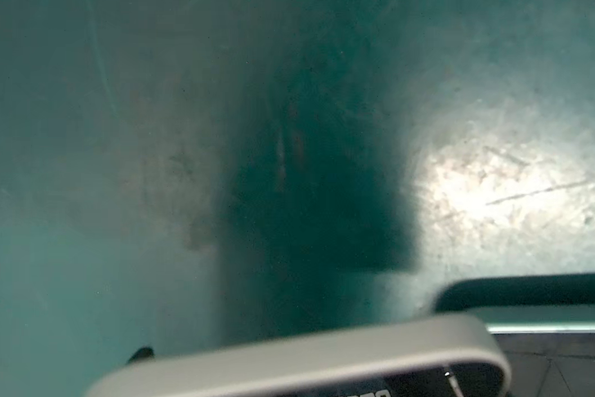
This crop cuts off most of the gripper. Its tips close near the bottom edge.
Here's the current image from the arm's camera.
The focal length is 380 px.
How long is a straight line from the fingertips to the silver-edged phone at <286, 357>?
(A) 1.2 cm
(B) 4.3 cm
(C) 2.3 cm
B
